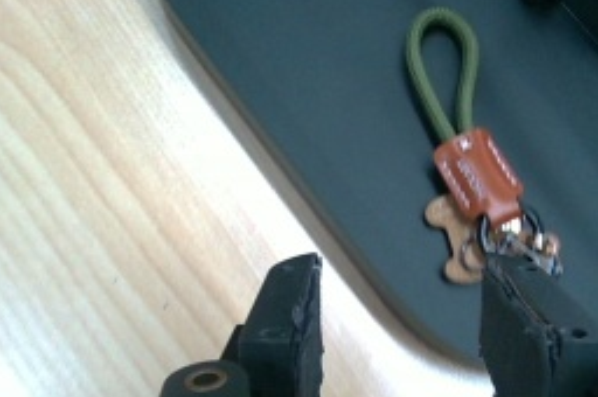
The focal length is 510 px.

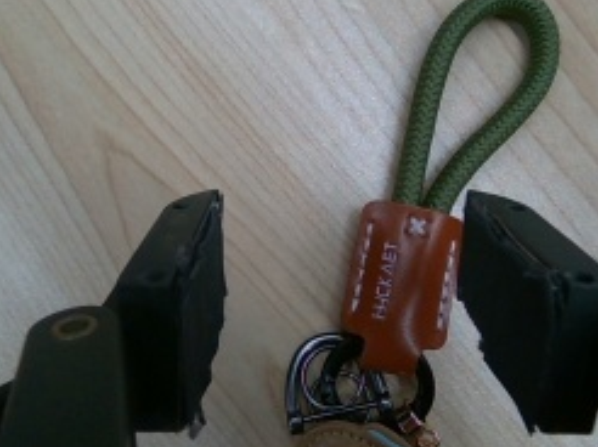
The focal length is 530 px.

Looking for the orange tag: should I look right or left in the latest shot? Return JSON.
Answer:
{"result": "right"}
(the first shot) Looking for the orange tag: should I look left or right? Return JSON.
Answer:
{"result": "right"}
